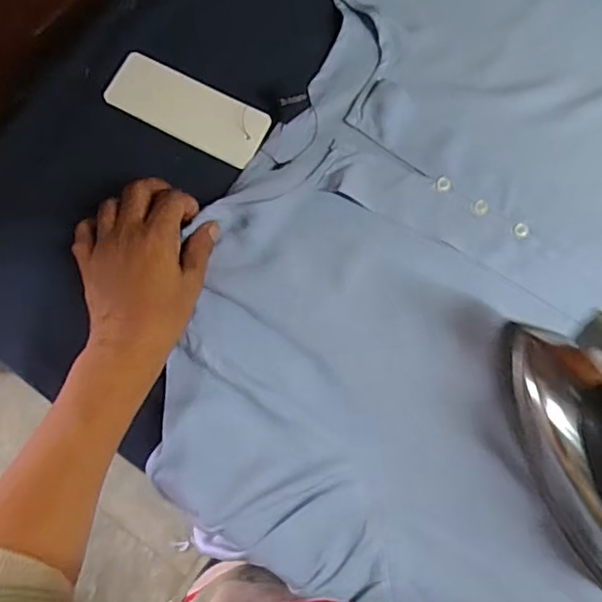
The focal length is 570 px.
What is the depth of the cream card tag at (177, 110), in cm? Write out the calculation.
Edges: (114, 74), (261, 144)
Real span ≈ 12.3 cm
Span in pixels = sqrt((261 - 114)^2 + (144 - 74)^2) = 163 px
Distance from the camera = focal length * real span / span in pixels = 570 * 12.3 / 163 = 43.0 cm
